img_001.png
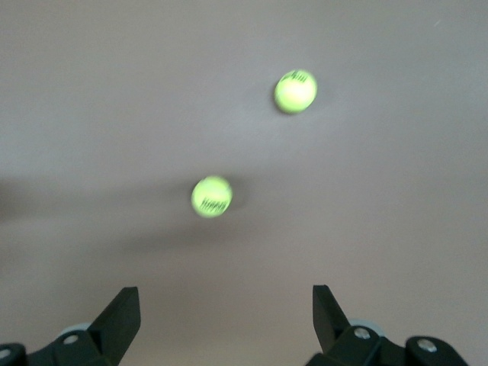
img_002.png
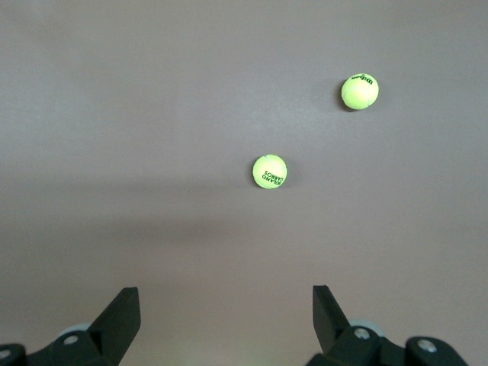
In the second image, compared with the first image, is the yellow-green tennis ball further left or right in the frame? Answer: right
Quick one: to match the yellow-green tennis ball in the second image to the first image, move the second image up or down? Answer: down
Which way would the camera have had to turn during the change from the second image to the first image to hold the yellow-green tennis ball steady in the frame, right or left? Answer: left
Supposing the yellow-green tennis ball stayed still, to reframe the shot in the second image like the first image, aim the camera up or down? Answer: up
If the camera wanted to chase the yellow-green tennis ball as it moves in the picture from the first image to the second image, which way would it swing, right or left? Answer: right
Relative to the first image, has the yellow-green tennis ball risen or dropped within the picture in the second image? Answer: risen
